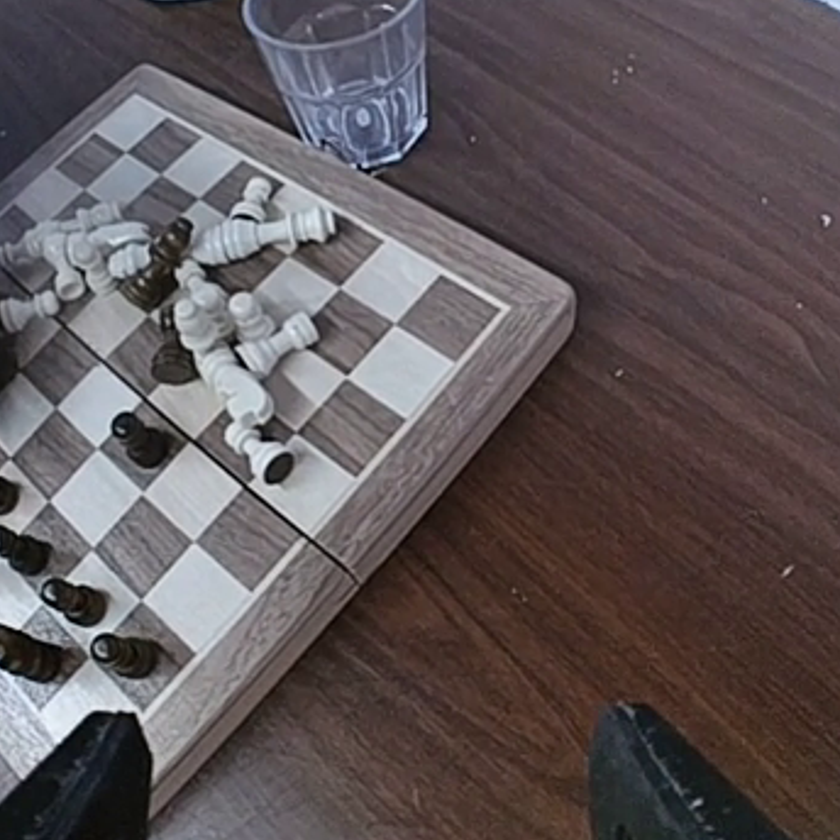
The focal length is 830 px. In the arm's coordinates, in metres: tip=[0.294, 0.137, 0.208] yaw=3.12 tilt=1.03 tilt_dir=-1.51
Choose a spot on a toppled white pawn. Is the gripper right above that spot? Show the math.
Toppled white pawn: at (299, 333)
Going straight down, the gripper lands at: (456, 794)
Gap right in the image: about -0.049 m
Gap up in the image: about 0.172 m
Image right, in the arm's axes = (cos(yaw), sin(yaw)) = (cos(3.12), sin(3.12)) = (-1.000, 0.022)
Image up, in the arm's axes = (-sin(yaw), cos(yaw)) = (-0.022, -1.000)
Move = gap right * image right + gap up * image up = -0.049 * (-1.000, 0.022) + 0.172 * (-0.022, -1.000) = (0.045, -0.173) m
Goal = tip + move = (0.294, 0.137) + (0.045, -0.173) = (0.339, -0.036) m
Length of the move = sqrt(0.045^2 + (-0.173)^2) = 0.179 m
Lined up (within 0.02 m)? 0.179 >= 0.02, so no
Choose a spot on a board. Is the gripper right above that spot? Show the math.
Board: at (223, 565)
Going straight down, the gripper lands at: (456, 794)
Gap right in the image: about -0.078 m
Gap up in the image: about 0.083 m
Image right, in the arm's axes = (cos(yaw), sin(yaw)) = (cos(3.12), sin(3.12)) = (-1.000, 0.022)
Image up, in the arm's axes = (-sin(yaw), cos(yaw)) = (-0.022, -1.000)
Move = gap right * image right + gap up * image up = -0.078 * (-1.000, 0.022) + 0.083 * (-0.022, -1.000) = (0.076, -0.085) m
Goal = tip + move = (0.294, 0.137) + (0.076, -0.085) = (0.370, 0.052) m
Length of the move = sqrt(0.076^2 + (-0.085)^2) = 0.114 m
Lined up (within 0.02 m)? 0.114 >= 0.02, so no
